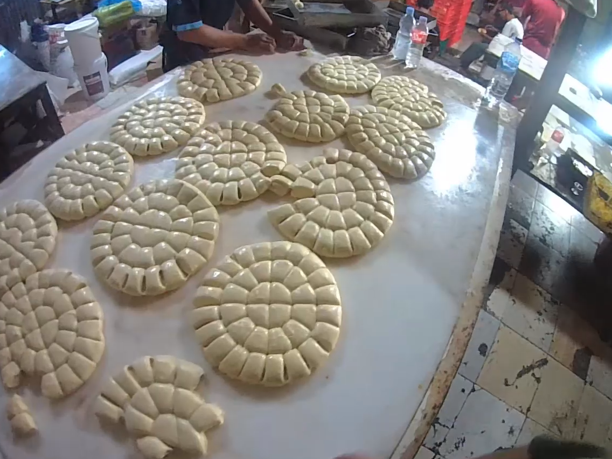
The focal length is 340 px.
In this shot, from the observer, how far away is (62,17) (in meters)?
2.545

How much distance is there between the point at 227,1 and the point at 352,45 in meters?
0.547

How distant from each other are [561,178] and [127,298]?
2.463m

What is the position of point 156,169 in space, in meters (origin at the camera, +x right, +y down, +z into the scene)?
(-0.355, -0.138, 0.736)

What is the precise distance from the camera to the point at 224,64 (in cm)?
103.8

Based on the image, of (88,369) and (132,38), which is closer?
(88,369)

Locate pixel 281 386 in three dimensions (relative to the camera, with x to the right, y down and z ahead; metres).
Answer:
(-0.035, 0.252, 0.495)

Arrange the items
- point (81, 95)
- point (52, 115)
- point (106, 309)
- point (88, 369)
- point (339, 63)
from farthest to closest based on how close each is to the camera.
point (81, 95) → point (52, 115) → point (339, 63) → point (106, 309) → point (88, 369)

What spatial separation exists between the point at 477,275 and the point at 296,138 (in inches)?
22.23

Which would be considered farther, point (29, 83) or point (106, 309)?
point (29, 83)

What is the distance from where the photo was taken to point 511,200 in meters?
2.138

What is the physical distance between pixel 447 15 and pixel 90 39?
396.1cm

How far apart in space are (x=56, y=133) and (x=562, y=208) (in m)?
3.557

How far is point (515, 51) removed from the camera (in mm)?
1030

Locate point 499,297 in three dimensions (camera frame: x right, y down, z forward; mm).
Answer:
(1096, 406, 1646)

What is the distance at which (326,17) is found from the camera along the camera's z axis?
1.195 metres

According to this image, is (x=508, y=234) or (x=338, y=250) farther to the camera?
(x=508, y=234)

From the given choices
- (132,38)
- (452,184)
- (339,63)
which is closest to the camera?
(452,184)

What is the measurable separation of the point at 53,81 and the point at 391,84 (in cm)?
254.6

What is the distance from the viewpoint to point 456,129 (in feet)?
3.233

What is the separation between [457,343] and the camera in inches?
22.82

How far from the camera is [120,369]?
456 millimetres

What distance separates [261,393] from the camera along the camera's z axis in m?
0.485
